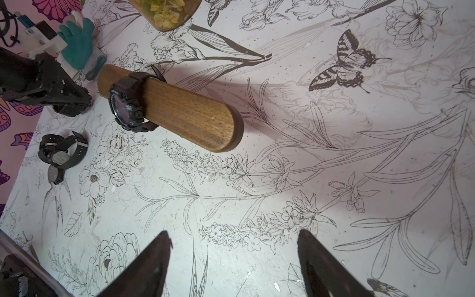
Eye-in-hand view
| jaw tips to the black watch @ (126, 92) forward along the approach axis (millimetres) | 137 |
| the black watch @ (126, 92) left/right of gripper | left |
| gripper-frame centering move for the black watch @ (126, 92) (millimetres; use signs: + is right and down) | (-127, -53) |
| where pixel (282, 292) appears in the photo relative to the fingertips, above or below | below |
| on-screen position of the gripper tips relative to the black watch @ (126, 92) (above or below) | below |
